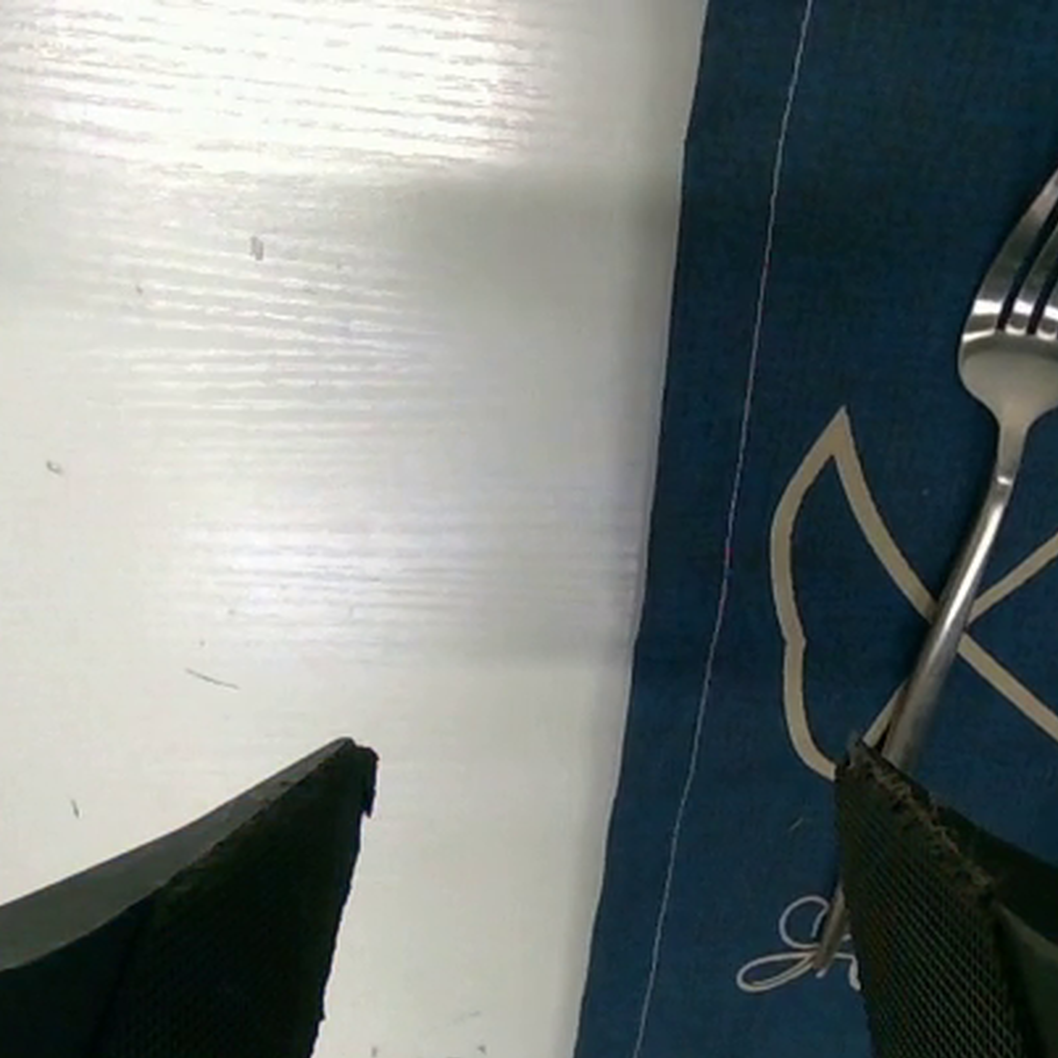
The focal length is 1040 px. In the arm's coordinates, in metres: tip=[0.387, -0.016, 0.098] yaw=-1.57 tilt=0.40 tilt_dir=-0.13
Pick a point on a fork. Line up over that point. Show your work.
Fork: pixel (1030, 335)
Going straight down, the gripper lands at: (586, 538)
Gap right in the picture ≈ 0.087 m
Gap up in the picture ≈ 0.044 m
Picture right, in the arm's axes = (cos(yaw), sin(yaw)) = (cos(-1.57), sin(-1.57)) = (0.001, -1.000)
Picture up, in the arm's axes = (-sin(yaw), cos(yaw)) = (1.000, 0.001)
Move = gap right × picture right + gap up × picture up = 0.087 × (0.001, -1.000) + 0.044 × (1.000, 0.001) = (0.044, -0.087) m
New position = tip + move = (0.387, -0.016) + (0.044, -0.087) = (0.431, -0.103) m
Length of the move = √(0.044² + (-0.087)²) = 0.097 m
Already lined up (within 0.02 m)? 0.097 ≥ 0.02, so no
